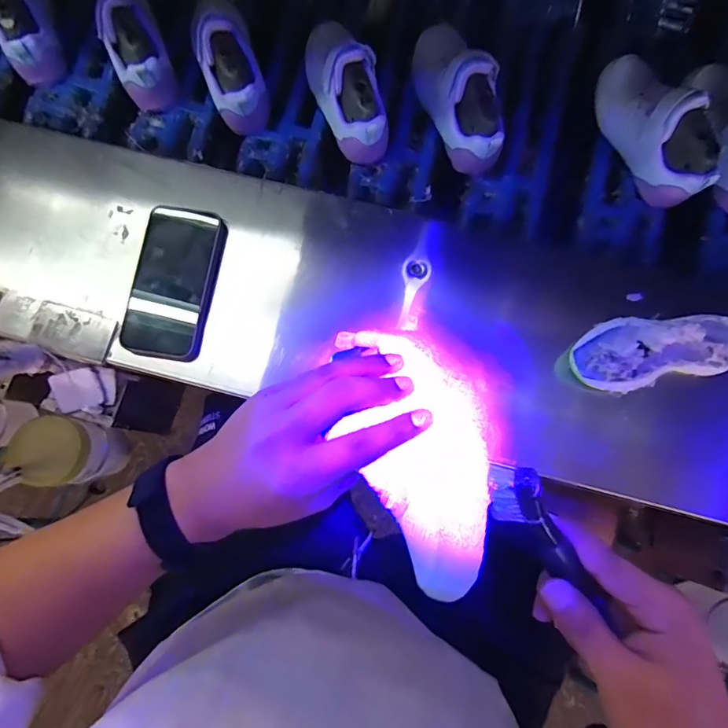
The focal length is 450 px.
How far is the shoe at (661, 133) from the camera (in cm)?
50.1
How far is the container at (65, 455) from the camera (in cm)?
51.2
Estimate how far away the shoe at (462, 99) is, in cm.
51.7
